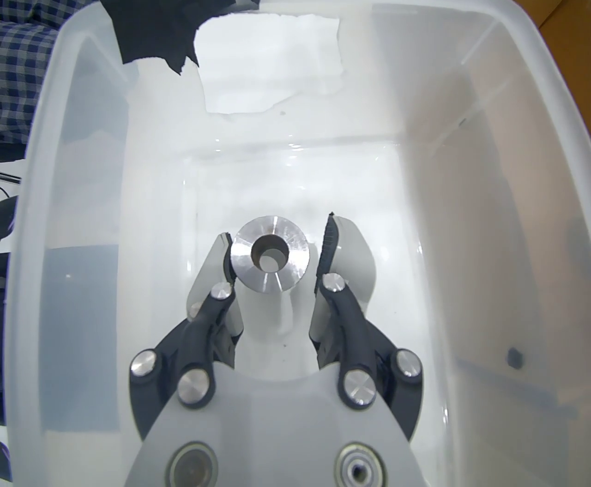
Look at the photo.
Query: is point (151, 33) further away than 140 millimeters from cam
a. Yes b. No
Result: b
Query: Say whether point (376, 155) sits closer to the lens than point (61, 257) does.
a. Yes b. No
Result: b
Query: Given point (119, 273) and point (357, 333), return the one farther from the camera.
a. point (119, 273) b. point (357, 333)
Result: a
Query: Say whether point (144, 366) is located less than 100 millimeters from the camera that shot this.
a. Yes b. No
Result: a
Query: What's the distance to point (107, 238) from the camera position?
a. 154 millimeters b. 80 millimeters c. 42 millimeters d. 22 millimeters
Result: a
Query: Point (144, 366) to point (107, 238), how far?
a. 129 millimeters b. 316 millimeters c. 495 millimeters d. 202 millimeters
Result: a
